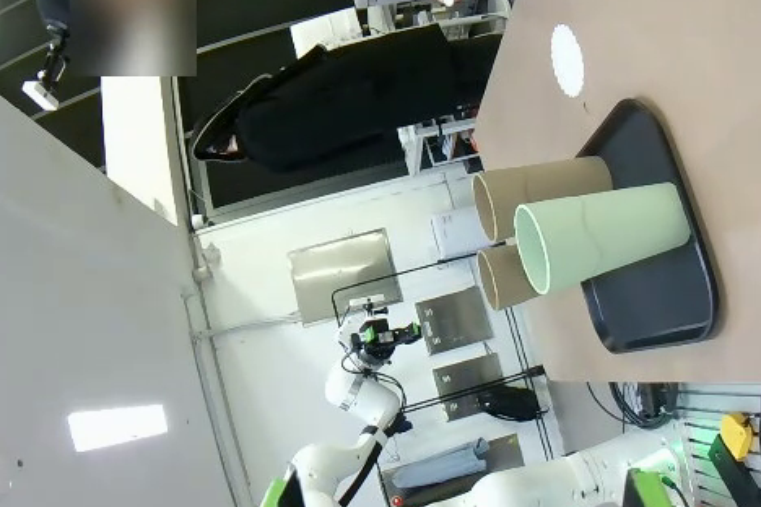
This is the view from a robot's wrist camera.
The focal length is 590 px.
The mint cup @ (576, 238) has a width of three inches.
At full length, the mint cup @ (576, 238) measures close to seven inches.
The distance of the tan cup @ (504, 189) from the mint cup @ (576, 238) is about seven inches.
